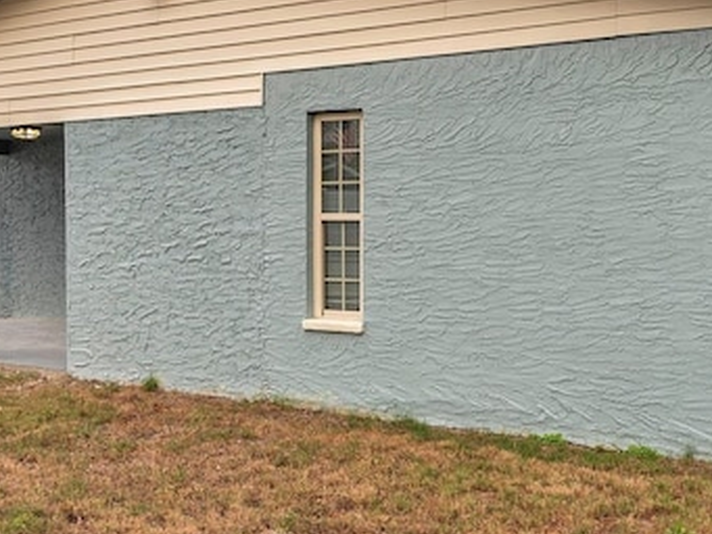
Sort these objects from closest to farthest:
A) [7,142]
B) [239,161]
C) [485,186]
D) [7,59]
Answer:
[485,186], [239,161], [7,59], [7,142]

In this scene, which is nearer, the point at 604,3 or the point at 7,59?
the point at 604,3

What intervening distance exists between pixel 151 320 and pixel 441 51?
403cm

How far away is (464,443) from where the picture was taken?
20.2 feet

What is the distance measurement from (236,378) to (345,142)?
8.10 ft

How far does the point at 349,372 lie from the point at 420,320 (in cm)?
86

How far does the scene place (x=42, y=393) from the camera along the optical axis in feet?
26.8

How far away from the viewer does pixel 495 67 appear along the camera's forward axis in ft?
20.6

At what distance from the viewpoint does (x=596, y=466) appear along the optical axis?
5587 millimetres

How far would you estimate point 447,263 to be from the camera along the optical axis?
6.57m

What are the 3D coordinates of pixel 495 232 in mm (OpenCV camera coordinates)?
(1105, -276, 6361)

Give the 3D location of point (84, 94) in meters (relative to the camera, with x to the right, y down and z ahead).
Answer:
(-2.88, -1.84, 8.58)

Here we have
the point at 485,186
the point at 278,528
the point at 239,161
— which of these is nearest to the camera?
the point at 278,528

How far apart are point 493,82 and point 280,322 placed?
9.48ft

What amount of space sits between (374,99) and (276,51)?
114cm

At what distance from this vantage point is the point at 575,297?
6.08 m

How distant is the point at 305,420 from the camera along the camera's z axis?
6.95 meters

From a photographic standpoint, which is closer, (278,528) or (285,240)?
(278,528)

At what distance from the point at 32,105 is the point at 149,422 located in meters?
4.10

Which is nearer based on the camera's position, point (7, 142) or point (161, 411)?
point (161, 411)

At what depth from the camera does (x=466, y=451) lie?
19.5 feet

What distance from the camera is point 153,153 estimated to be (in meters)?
8.17

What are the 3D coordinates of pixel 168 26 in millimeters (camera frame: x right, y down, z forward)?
(-1863, -2396, 7952)
